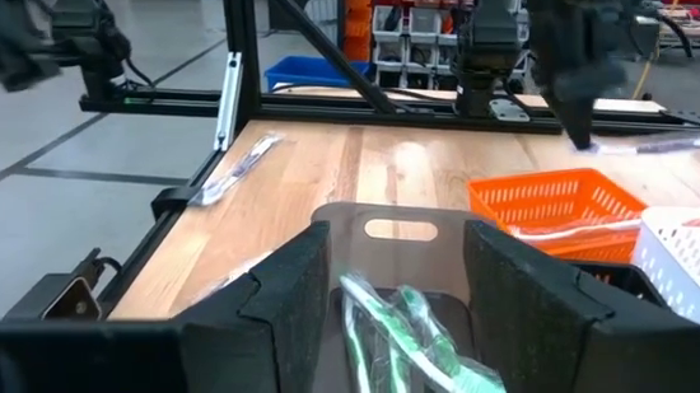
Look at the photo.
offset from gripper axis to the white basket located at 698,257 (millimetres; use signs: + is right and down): (269, 131)
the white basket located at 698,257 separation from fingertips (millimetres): 354
